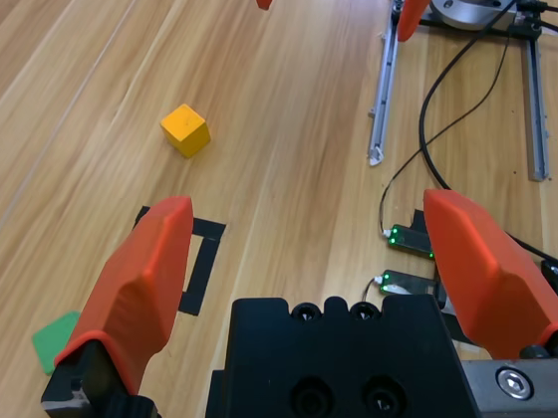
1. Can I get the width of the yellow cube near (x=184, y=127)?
around 47 mm
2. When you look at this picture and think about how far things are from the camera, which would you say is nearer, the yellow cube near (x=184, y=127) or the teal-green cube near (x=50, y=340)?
the teal-green cube
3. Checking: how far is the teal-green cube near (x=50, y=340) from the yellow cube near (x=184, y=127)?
around 250 mm
